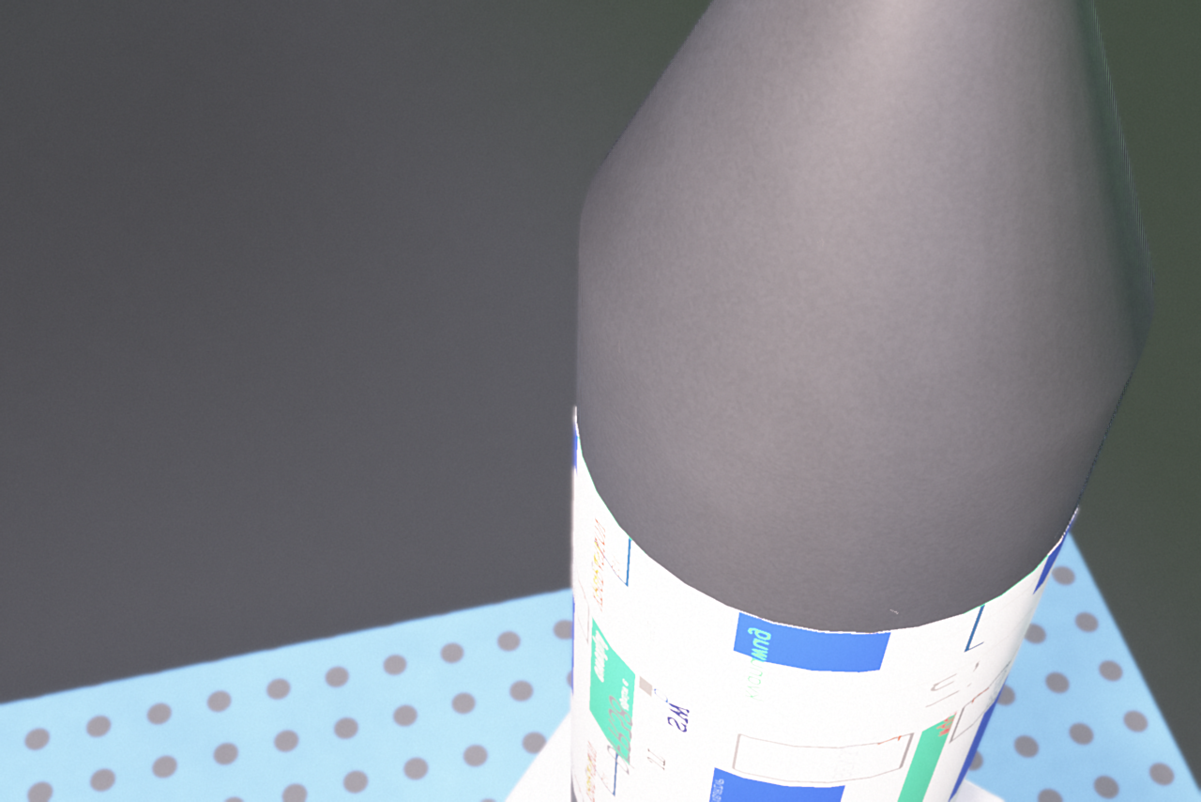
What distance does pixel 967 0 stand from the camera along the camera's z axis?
176 mm

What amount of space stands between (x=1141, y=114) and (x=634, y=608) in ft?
6.008

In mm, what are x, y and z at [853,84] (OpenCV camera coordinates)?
(27, -34, 182)

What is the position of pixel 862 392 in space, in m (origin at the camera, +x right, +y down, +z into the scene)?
(0.030, -0.001, 0.198)

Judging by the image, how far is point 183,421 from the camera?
1640 millimetres

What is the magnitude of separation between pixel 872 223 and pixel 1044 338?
0.027 m

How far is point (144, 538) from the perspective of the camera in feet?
5.104

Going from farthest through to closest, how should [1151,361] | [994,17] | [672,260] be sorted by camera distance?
[1151,361], [672,260], [994,17]

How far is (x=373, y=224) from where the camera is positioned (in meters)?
1.808

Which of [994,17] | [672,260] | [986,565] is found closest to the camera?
[994,17]

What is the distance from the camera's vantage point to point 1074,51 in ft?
0.610

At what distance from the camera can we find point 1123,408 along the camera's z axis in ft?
5.493

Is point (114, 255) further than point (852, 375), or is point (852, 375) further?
point (114, 255)

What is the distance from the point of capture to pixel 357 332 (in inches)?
67.48

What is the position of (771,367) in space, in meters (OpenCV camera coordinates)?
(0.020, -0.004, 0.200)

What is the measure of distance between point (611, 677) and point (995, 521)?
8.1cm

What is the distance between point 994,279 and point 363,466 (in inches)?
56.93

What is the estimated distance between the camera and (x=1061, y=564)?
2.264 feet

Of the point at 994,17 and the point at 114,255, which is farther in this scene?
the point at 114,255

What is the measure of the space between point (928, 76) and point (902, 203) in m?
0.014

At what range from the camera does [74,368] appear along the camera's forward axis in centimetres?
167.8

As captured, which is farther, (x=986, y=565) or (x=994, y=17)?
(x=986, y=565)

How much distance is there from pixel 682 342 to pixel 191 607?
1.371 m
